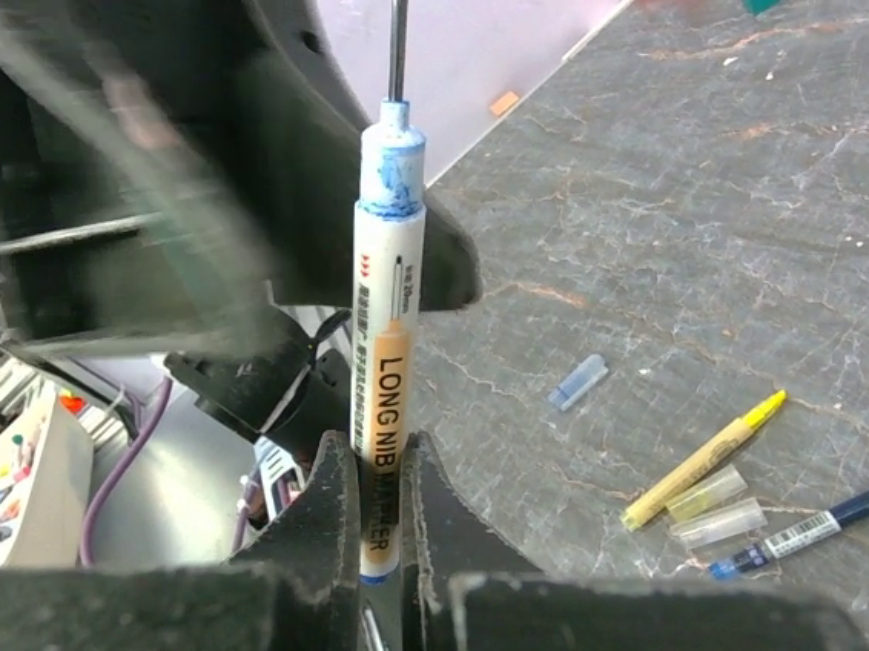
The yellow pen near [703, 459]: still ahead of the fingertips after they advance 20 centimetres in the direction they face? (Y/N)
N

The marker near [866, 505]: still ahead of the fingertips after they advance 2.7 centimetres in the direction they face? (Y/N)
Y

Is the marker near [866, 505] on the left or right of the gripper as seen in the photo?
Confirmed: right.

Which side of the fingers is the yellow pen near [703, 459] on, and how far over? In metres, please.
Maybe 0.161 metres to the right.

